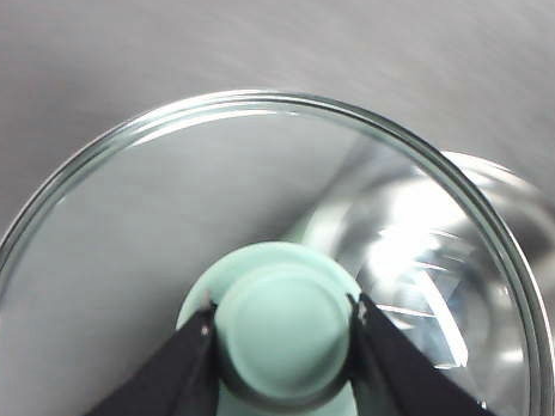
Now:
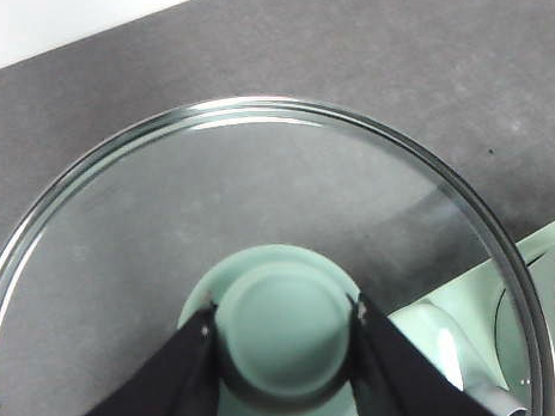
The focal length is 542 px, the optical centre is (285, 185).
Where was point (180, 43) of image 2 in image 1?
out of view
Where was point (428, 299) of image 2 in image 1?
hidden
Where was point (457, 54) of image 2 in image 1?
[229, 27]
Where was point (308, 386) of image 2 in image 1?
moved
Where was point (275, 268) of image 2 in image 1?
moved
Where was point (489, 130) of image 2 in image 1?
hidden
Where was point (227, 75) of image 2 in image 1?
out of view
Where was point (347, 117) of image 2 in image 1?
moved
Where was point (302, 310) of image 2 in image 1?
moved
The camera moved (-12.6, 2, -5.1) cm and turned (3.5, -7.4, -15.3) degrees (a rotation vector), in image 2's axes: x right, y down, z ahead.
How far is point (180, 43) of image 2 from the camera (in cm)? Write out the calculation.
Same point in image 1: out of view, so can't triangulate
Depth: about 53.8 cm
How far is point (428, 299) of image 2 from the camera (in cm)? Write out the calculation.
Same point in image 1: hidden, so can't triangulate
Depth: about 38.2 cm
